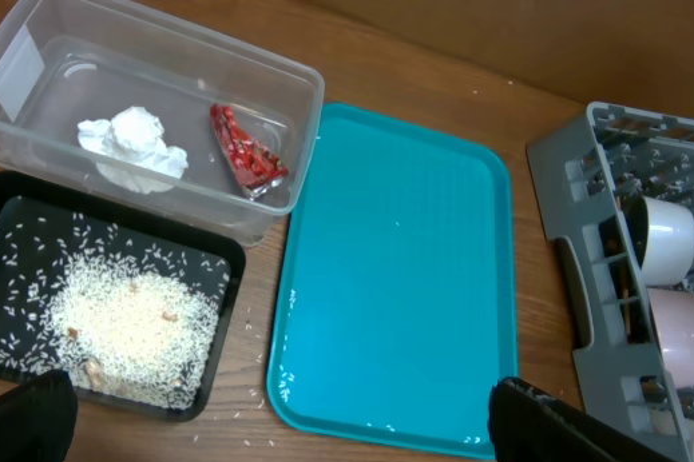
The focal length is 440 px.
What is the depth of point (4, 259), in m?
0.43
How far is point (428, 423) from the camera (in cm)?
48.5
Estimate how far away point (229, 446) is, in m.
0.43
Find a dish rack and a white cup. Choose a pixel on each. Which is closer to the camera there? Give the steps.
Dish rack: pixel (626, 152), depth ≈ 64.8 cm
White cup: pixel (662, 224), depth ≈ 49.1 cm
Comparison: 49.1 < 64.8
Closer: white cup
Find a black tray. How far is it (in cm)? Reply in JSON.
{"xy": [8, 186], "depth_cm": 43.6}
